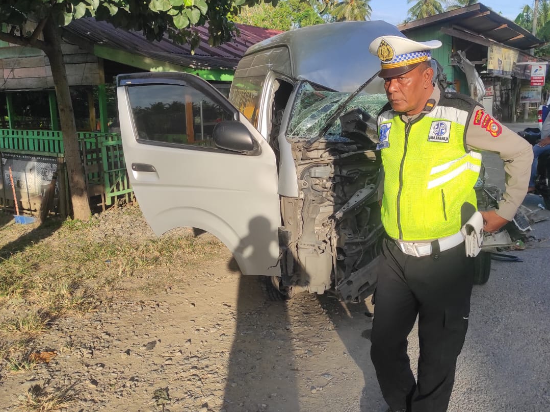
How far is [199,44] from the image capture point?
712 centimetres

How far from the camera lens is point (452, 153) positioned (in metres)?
2.19

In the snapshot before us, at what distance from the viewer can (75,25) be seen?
8619 mm

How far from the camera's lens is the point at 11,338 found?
157 inches

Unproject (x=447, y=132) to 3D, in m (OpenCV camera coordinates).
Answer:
(0.76, -0.32, 2.19)

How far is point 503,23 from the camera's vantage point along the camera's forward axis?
1654 cm

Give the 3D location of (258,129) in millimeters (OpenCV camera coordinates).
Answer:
(-138, -660, 4335)

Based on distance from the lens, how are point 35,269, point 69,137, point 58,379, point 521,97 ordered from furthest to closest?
point 521,97, point 69,137, point 35,269, point 58,379

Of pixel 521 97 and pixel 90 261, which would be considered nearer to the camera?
pixel 90 261

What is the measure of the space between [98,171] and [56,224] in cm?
100

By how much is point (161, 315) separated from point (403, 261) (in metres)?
2.57

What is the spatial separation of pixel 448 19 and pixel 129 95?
1345 cm

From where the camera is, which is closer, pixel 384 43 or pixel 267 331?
pixel 384 43

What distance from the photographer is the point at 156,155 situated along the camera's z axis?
3966 millimetres

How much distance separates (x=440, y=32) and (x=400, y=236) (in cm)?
1500

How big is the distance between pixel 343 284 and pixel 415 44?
175 cm

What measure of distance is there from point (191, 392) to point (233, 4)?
4.74 metres

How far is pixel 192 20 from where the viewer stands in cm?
492

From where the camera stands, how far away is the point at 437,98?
92.0 inches

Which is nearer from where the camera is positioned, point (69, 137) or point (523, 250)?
point (523, 250)

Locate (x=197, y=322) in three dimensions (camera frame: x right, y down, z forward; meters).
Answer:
(-0.63, 0.94, 4.13)

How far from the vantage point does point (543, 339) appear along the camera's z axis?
11.5 feet

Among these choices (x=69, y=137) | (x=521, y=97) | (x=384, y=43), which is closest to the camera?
(x=384, y=43)
